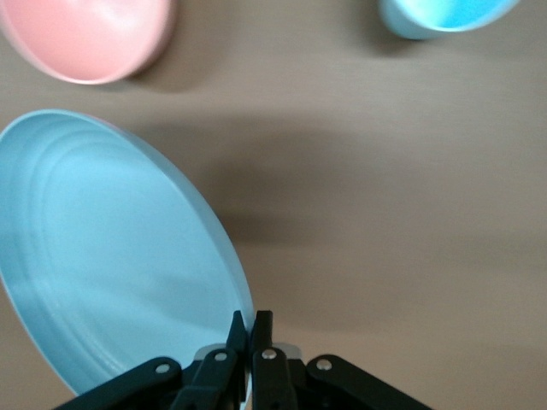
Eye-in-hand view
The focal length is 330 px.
Q: Is the spot at [277, 268] more in the foreground than the small blue cup seen at [444, 15]? Reply YES or NO.
A: NO
Q: In terms of distance from the camera, does the pink bowl seen at [85, 38] exceed the blue plate seen at [111, 256]? Reply YES or NO.
A: YES
Q: Can you tell how far the spot at [164, 79] is from the camera, in m? A rough figure will do.
A: around 0.30 m
Q: If you measured from the camera, would the spot at [43, 301] or the spot at [291, 135] be closer?
A: the spot at [43, 301]
Q: the spot at [252, 134] vs the spot at [246, 301], which is further away
A: the spot at [252, 134]
Q: Distance from the spot at [291, 135] to the small blue cup seen at [444, 15], in m? A rough figure will do.
A: around 0.15 m
Q: Report the depth value at the spot at [446, 49]. Use m. A rough figure will do.
A: around 0.26 m
